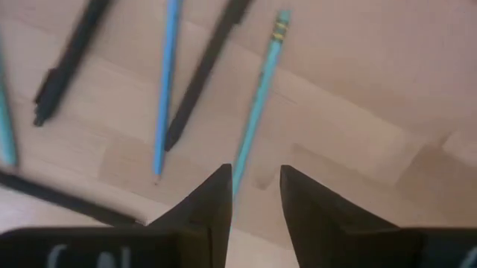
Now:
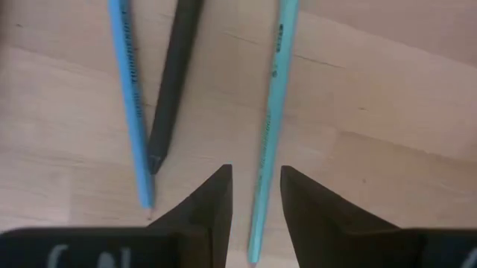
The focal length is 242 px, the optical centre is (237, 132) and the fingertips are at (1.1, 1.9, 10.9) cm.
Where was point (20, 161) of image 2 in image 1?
[76, 127]
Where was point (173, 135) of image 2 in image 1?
[185, 126]
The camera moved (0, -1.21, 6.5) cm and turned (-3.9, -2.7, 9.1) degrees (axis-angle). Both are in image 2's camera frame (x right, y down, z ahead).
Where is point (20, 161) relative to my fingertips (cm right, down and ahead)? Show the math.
Match in image 1: (76, 127)
Lens distortion: small
Corrected for the turn = (76, 127) rotated by (3.9, 2.7, -9.1) degrees = (92, 135)
Shift in x = 92 − 20 = 72 px
Pixels from centre = 92 − 237 = -145 px
Depth = (focal length × move right − pixels from centre × move ahead) / shift = (242 × 0 − (-145) × 6.5) / 72 = (0 − (-942.5)) / 72 = 942.5 / 72 = 13.1 cm
Right of the camera ≈ -11.9 cm
Down from the camera ≈ 1.6 cm
Offset = (right, down, depth) − fingertips = (-11.9, 1.6, 13.1) − (1.1, 1.9, 10.9) = (-13.0, -0.3, 2.2) cm
If I closed now, would that point be between the fingertips? no
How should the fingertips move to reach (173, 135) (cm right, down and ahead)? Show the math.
Match in image 1: (185, 126)
Lens distortion: small
Corrected for the turn = (185, 126) rotated by (3.9, 2.7, -9.1) degrees = (195, 117)
Shift in x = 195 − 173 = 22 px
Pixels from centre = 195 − 237 = -42 px
Depth = (focal length × move right − pixels from centre × move ahead) / shift = (242 × 0 − (-42) × 6.5) / 22 = (0 − (-273)) / 22 = 273 / 22 = 12.4 cm
Right of the camera = (x − centre x) × depth / focal length = (173 − 237) × 12.4 / 242 = -3.3 cm
Down from the camera = (y − centre y) × depth / focal length = (135 − 132) × 12.4 / 242 = 0.2 cm
Offset = (right, down, depth) − fingertips = (-3.3, 0.2, 12.4) − (1.1, 1.9, 10.9) = (-4.4, -1.7, 1.5) cm
If I closed now, would that point be between the fingertips? no
